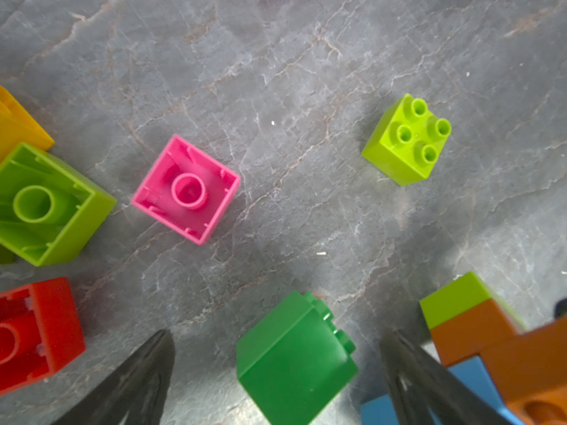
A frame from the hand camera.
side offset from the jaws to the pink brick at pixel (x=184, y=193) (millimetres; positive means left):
41
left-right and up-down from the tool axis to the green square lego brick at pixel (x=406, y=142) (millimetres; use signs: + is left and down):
-64, -64
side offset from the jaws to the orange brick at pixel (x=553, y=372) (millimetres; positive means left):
-89
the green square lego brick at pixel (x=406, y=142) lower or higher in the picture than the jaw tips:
higher
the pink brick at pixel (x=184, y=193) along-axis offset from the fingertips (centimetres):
3.6
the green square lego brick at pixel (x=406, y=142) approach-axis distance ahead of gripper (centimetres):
5.7
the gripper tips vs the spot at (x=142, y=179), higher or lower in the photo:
lower
